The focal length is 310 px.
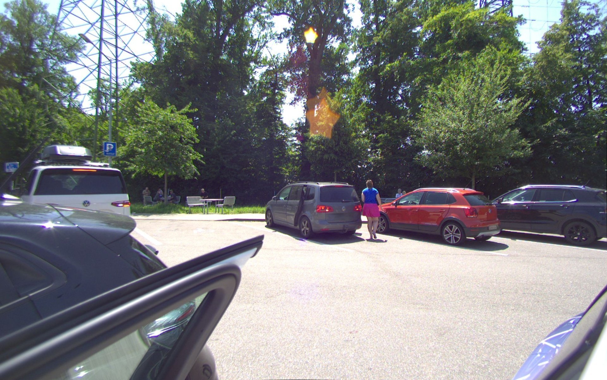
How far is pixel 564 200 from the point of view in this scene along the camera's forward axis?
8736 millimetres

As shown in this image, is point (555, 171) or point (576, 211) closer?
point (576, 211)

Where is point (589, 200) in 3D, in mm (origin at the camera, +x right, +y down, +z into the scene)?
(7730, 375, 8353)

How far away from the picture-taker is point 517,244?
324 inches

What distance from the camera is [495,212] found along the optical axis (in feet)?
27.3

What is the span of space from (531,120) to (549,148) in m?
2.74

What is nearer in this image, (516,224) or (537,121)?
(516,224)

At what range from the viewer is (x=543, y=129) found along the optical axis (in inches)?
780

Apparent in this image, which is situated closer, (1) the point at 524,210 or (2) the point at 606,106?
(1) the point at 524,210

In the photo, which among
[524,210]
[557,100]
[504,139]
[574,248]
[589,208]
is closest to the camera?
[574,248]

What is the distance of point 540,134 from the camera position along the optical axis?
19.9 m

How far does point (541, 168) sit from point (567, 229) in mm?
17678

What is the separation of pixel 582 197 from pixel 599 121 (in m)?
15.5

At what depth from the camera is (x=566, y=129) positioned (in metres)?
18.7

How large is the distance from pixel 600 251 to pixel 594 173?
16.9 m

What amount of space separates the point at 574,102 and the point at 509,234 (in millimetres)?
20484

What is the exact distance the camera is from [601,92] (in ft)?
74.5

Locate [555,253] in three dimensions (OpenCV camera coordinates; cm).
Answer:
(582, 147, 713)

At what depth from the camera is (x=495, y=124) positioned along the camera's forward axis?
51.6 ft

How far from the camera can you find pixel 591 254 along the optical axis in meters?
7.15

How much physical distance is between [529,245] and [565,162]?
15712 millimetres

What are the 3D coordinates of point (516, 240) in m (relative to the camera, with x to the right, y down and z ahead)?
(6.18, 1.47, 8.95)

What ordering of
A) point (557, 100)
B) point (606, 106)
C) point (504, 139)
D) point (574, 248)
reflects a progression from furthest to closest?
point (557, 100)
point (606, 106)
point (504, 139)
point (574, 248)
